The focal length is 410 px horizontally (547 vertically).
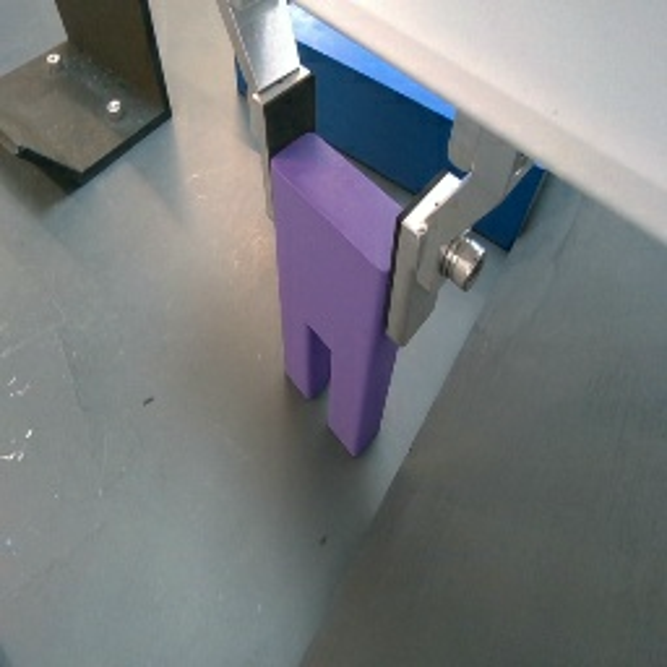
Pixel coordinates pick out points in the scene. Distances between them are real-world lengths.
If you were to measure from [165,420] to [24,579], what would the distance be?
0.072 metres

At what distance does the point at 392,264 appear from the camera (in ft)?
0.379

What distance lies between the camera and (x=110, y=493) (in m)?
0.185

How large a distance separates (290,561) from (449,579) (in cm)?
7.2

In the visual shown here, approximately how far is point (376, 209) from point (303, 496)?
10.9cm

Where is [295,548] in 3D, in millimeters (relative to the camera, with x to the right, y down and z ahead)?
(-13, 71, 179)

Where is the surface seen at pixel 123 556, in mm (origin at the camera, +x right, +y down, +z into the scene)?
(-87, 72, 174)

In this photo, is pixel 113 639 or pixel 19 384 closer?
pixel 113 639

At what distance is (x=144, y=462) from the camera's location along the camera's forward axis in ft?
0.631

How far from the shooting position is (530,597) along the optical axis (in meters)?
0.115

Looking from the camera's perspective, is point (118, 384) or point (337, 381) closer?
point (337, 381)

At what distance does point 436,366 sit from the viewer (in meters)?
0.224

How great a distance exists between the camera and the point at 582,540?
116mm

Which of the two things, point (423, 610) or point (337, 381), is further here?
point (337, 381)

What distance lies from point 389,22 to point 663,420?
0.120m

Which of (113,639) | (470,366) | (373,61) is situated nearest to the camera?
(113,639)

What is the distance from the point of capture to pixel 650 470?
0.382 feet

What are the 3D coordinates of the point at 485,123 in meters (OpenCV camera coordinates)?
(0.030, -0.029, 0.075)

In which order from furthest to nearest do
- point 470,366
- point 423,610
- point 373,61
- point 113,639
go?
point 373,61 > point 470,366 > point 113,639 > point 423,610

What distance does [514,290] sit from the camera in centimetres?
22.1

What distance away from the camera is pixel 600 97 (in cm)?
6.0

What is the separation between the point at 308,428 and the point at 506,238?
0.159 metres

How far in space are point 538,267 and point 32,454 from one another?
0.873 feet
